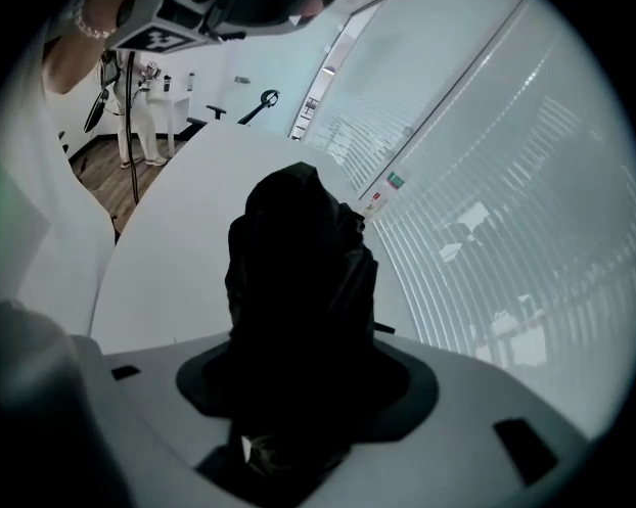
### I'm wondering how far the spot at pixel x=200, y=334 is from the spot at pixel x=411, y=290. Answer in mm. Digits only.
473

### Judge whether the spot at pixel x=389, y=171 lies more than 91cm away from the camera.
No

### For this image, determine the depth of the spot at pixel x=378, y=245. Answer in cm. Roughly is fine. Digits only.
46

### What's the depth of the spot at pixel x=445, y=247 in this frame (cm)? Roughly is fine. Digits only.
33

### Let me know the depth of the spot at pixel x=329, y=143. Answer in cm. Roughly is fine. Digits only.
84

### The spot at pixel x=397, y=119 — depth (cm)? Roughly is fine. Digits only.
43

